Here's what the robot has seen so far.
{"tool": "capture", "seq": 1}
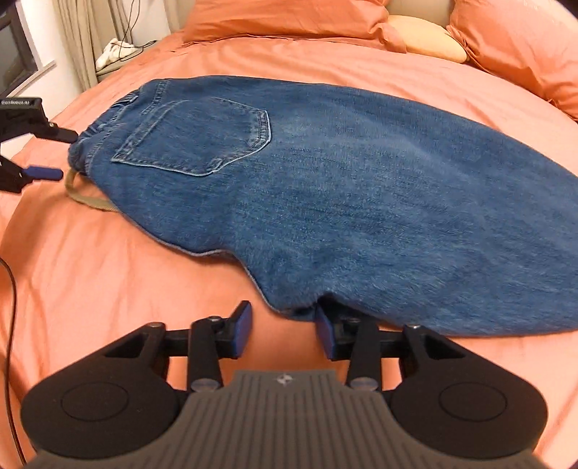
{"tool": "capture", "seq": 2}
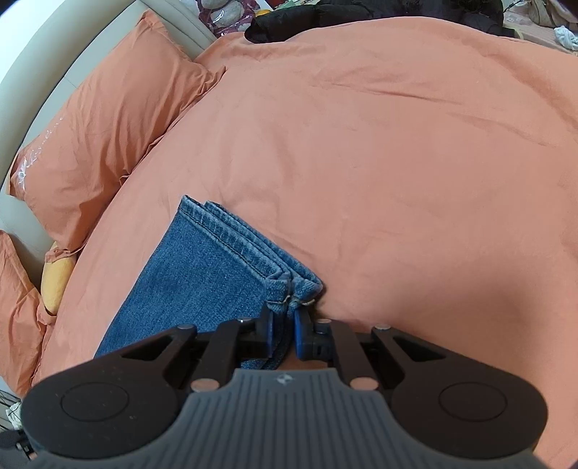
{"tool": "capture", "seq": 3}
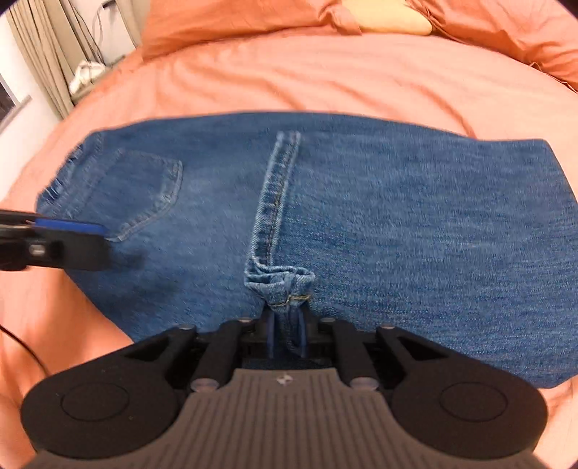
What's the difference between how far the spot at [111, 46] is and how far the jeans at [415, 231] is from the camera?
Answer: 75.6 cm
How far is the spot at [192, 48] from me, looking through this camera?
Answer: 56.8 cm
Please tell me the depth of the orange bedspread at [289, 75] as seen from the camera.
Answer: 37.6 cm
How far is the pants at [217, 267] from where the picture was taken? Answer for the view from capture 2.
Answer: 18.4 cm
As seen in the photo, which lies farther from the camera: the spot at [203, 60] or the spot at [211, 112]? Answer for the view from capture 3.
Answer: The spot at [203, 60]
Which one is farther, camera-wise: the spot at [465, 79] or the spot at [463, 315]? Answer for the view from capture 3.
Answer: The spot at [465, 79]
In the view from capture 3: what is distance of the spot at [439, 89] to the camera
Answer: 29.7 cm
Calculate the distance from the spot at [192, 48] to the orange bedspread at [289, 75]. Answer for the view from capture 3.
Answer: 42.7 cm
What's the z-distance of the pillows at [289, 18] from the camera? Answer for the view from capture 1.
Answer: 48.8 cm
